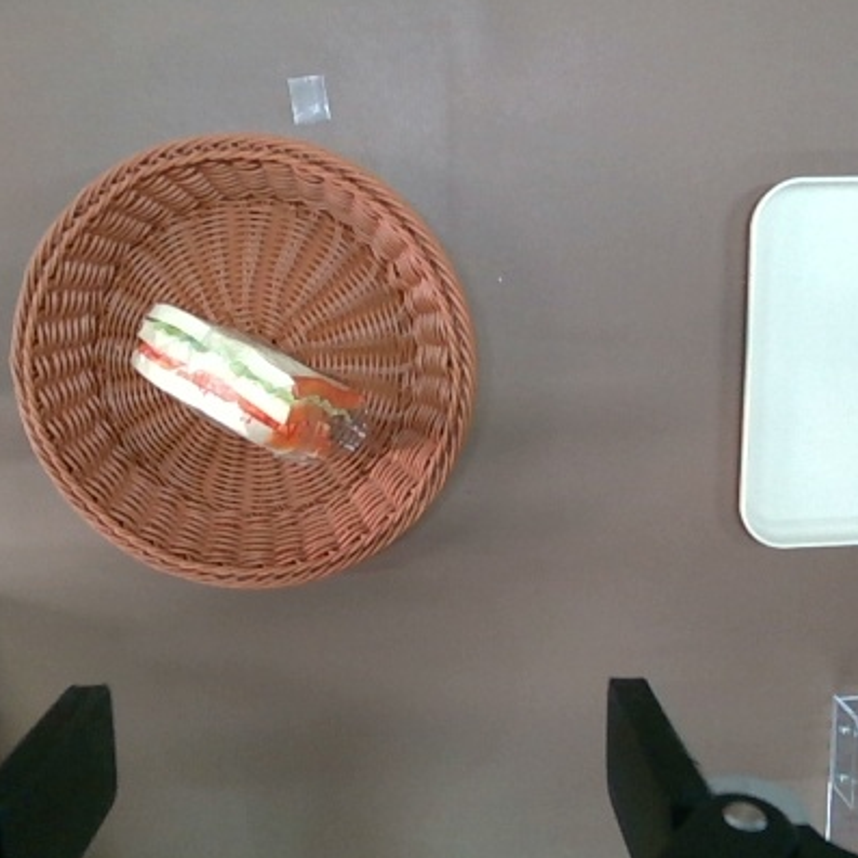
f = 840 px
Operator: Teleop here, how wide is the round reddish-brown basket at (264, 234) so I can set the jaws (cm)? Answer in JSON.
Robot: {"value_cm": 29}
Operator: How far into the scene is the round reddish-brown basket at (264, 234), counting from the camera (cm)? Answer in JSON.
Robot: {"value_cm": 57}
